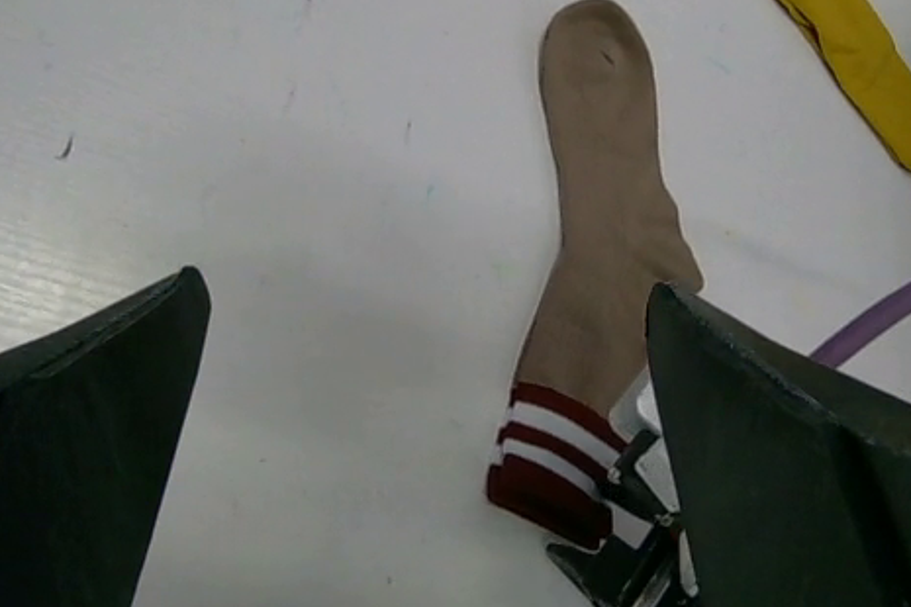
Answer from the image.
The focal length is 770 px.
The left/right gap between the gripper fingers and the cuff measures six centimetres to the right.
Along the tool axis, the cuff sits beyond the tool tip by seven centimetres.
